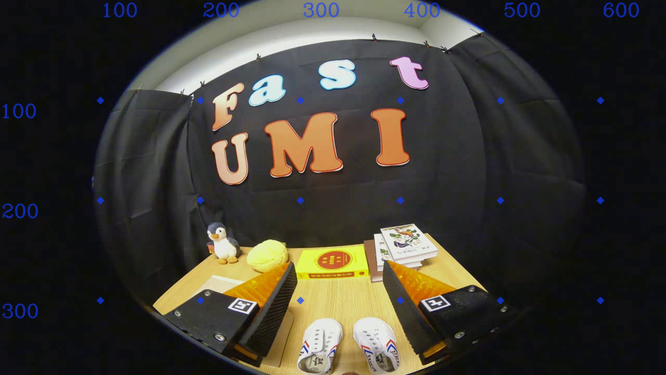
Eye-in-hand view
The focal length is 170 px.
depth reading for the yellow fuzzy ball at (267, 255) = 56 cm.
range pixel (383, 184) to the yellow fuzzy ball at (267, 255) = 62 cm.
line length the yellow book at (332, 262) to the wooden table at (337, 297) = 17 cm.
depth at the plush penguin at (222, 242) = 64 cm.
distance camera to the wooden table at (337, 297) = 43 cm.
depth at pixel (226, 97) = 74 cm.
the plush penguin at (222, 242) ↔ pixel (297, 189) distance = 49 cm.
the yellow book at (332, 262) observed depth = 59 cm.
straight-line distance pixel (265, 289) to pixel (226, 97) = 122 cm.
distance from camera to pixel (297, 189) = 83 cm.
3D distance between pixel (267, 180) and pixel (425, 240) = 80 cm.
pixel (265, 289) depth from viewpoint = 9 cm.
